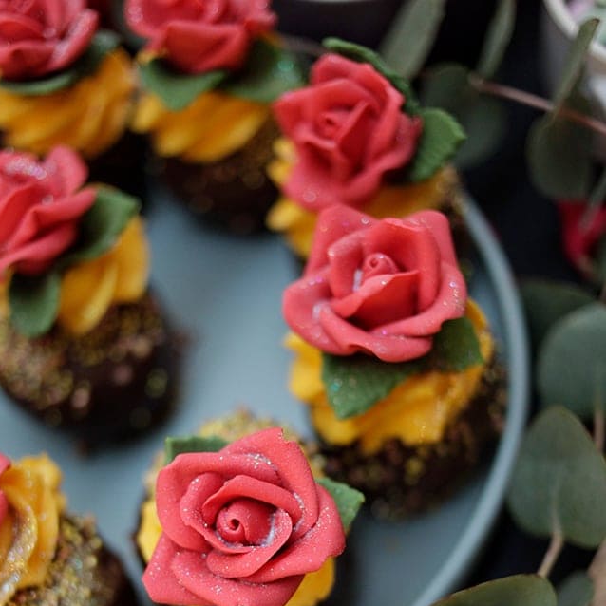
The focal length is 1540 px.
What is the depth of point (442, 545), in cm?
41.8
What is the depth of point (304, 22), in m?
0.471
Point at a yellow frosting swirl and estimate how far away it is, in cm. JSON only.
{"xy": [399, 407], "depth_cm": 38.8}
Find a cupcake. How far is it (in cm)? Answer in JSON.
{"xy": [393, 359], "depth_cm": 35.9}
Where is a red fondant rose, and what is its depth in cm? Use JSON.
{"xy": [240, 525], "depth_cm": 33.3}
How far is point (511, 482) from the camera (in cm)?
40.3
